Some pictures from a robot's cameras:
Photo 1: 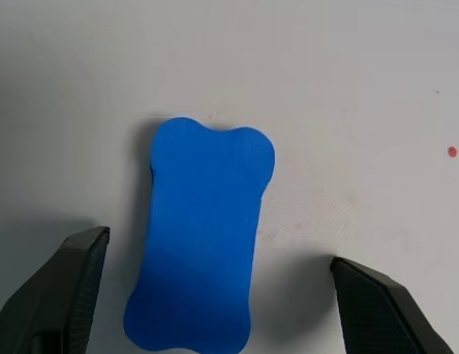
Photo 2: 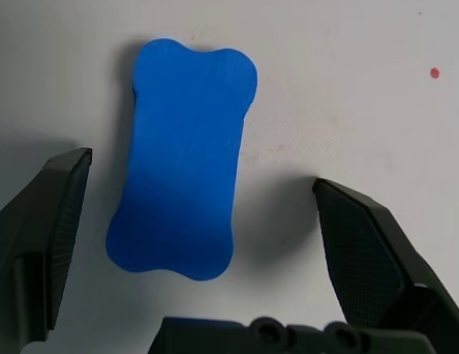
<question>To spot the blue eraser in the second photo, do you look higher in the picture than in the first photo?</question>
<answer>yes</answer>
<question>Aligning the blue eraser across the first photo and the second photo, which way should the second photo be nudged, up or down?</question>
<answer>down</answer>
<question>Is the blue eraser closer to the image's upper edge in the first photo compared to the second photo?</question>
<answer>no</answer>
